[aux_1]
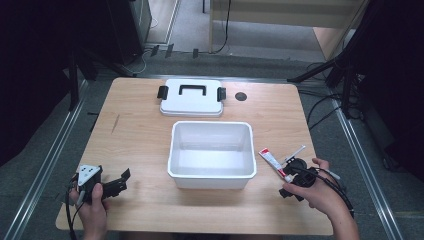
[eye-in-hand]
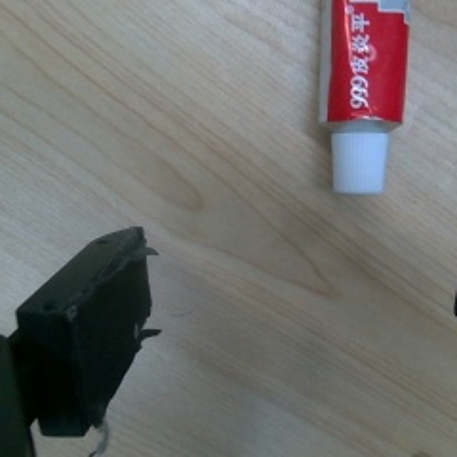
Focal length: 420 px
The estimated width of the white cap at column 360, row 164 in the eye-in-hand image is 0.5 inches.
